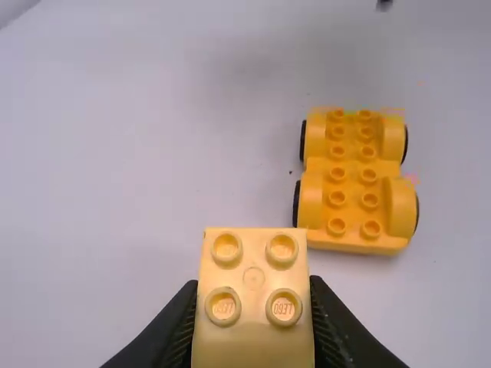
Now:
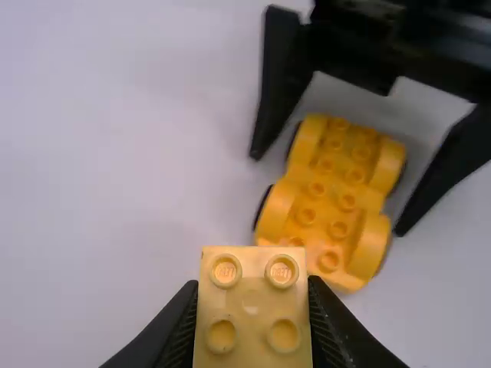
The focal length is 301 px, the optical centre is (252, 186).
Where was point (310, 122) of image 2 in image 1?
moved
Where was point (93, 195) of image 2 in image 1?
[123, 206]
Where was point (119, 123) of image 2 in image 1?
[129, 147]
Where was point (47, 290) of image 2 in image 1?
[104, 287]
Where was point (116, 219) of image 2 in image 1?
[147, 220]
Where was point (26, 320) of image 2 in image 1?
[94, 312]
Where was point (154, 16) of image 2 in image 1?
[136, 58]
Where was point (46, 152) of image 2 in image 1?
[75, 184]
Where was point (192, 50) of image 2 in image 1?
[175, 76]
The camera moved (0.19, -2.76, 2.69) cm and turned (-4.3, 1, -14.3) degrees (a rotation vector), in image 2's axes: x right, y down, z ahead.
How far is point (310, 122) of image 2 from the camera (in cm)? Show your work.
Match in image 1: it moved, so can't triangulate
Depth by eye ≈ 16.6 cm
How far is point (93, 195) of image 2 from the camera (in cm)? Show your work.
Match in image 1: (123, 206)
Lens distortion: small
With the camera's turn undone = (123, 206) rotated by (4.3, -1, 14.3) degrees = (118, 150)
Disparity in y = 150 - 195 = -45 px
Pixels from centre = 150 - 186 = -36 px
Depth = (focal length · move down - pixels from centre · move ahead) / disparity = (301 · (-2.76) - (-36) · 2.69) / (-45) = (-830.76 - (-96.84)) / (-45) = -733.92 / (-45) = 16.3 cm
